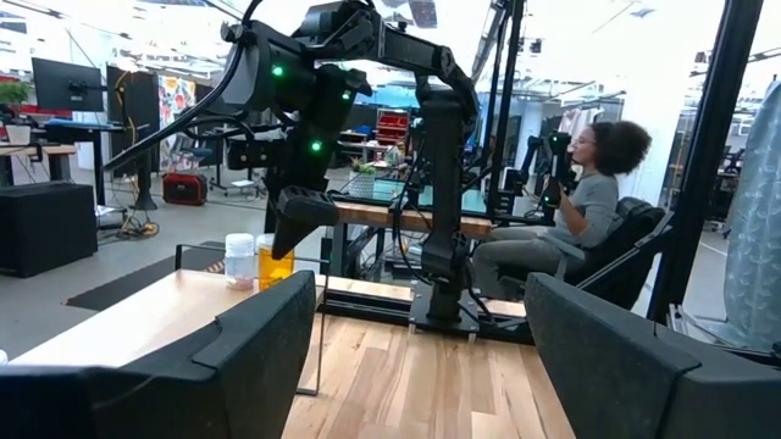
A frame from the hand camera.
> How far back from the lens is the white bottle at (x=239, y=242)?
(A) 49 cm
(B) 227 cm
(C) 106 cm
A
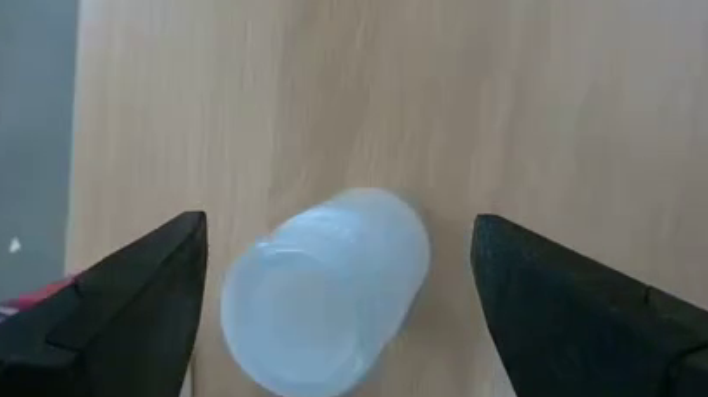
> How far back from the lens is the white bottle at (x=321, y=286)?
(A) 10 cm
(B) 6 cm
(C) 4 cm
A
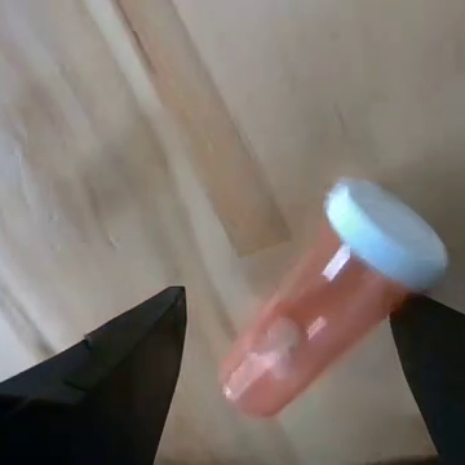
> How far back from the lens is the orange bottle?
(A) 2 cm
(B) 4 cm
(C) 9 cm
C
